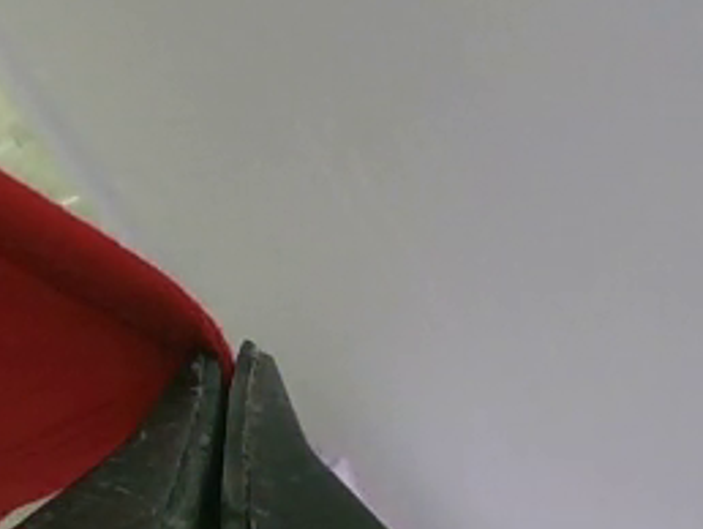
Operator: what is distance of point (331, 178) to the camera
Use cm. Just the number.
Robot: 27.3
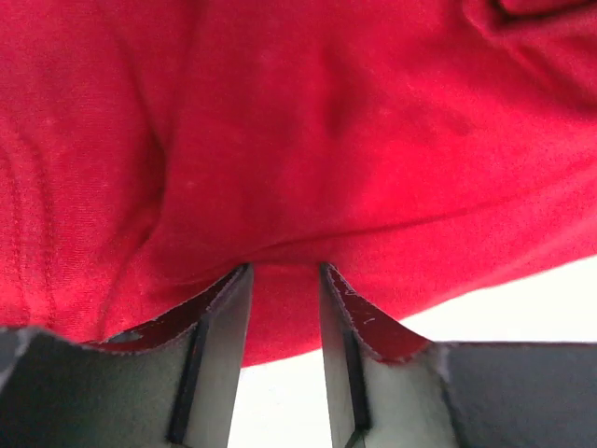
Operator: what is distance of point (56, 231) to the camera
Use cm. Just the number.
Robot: 12.4
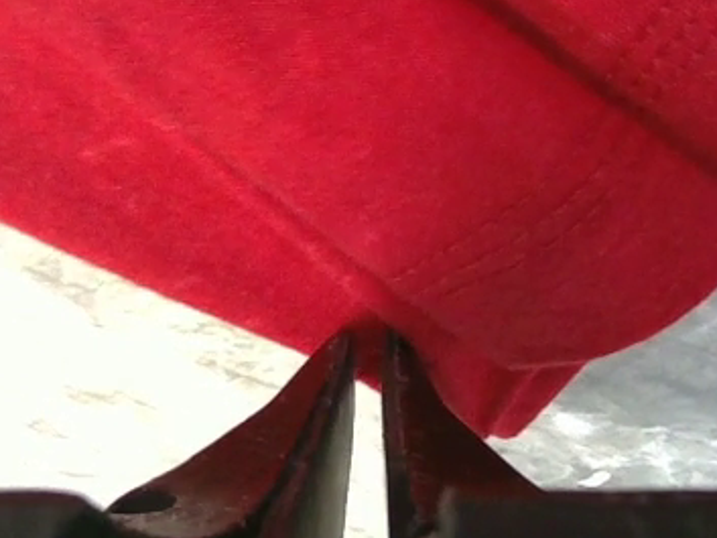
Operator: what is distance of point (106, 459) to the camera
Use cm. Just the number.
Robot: 20.9
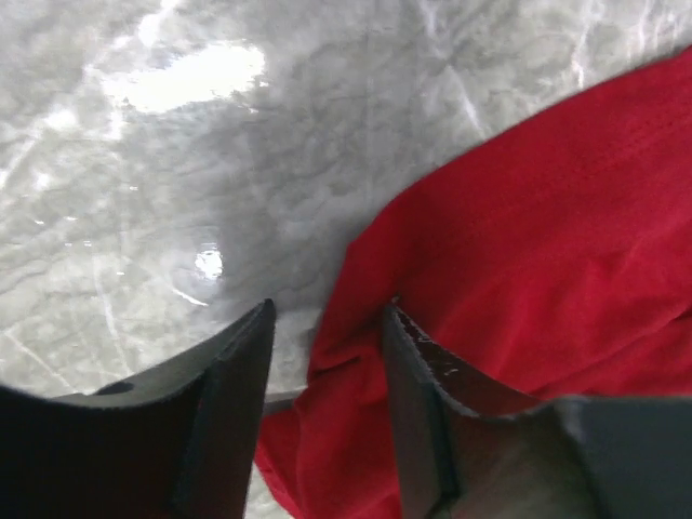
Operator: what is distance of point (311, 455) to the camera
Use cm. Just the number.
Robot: 15.4
